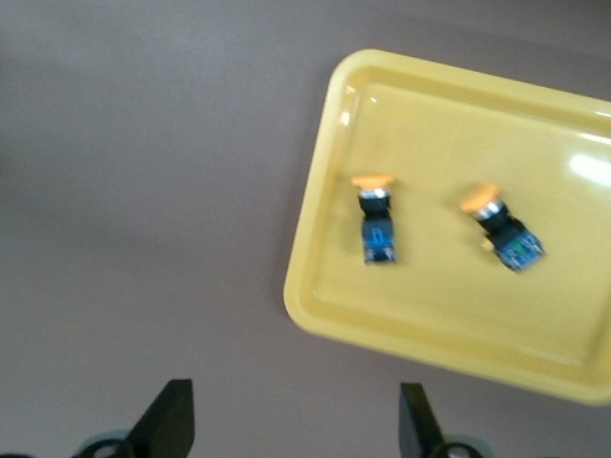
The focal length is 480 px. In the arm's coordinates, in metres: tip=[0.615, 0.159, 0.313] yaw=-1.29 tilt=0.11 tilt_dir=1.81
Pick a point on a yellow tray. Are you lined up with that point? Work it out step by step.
Yellow tray: pixel (605, 179)
Where the gripper would land: (351, 253)
Gap right in the image ≈ 0.235 m
Gap up in the image ≈ 0.069 m
Image right, in the arm's axes = (cos(yaw), sin(yaw)) = (cos(-1.29), sin(-1.29)) = (0.277, -0.961)
Image up, in the arm's axes = (-sin(yaw), cos(yaw)) = (0.961, 0.277)
Move = gap right * image right + gap up * image up = 0.235 * (0.277, -0.961) + 0.069 * (0.961, 0.277) = (0.131, -0.207) m
Goal = tip + move = (0.615, 0.159) + (0.131, -0.207) = (0.746, -0.048) m
Distance to move = sqrt(0.131^2 + (-0.207)^2) = 0.245 m
Lined up (within 0.02 m)? 0.245 >= 0.02, so no
